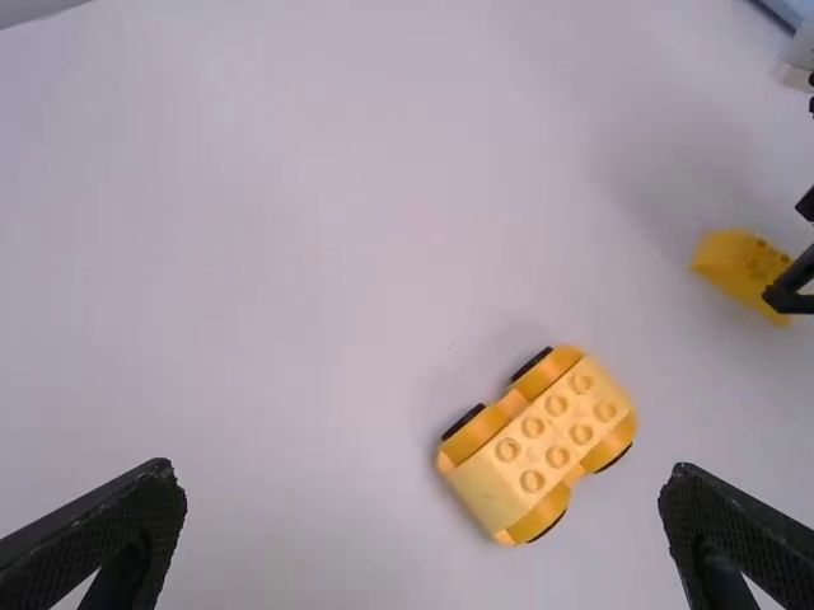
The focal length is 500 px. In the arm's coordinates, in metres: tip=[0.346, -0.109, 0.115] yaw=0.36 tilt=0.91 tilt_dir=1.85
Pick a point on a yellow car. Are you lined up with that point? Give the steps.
Yellow car: pixel (541, 439)
Going straight down, the gripper lands at: (387, 523)
Error right in the image: about 0.065 m
Error up in the image: about 0.032 m
Image right, in the arm's axes = (cos(yaw), sin(yaw)) = (cos(0.36), sin(0.36)) = (0.936, 0.352)
Image up, in the arm's axes = (-sin(yaw), cos(yaw)) = (-0.352, 0.936)
Move = error right * image right + error up * image up = 0.065 * (0.936, 0.352) + 0.032 * (-0.352, 0.936) = (0.050, 0.053) m
New position = tip + move = (0.346, -0.109) + (0.050, 0.053) = (0.396, -0.056) m
Length of the move = sqrt(0.050^2 + 0.053^2) = 0.073 m
Lined up (within 0.02 m)? 0.073 >= 0.02, so no
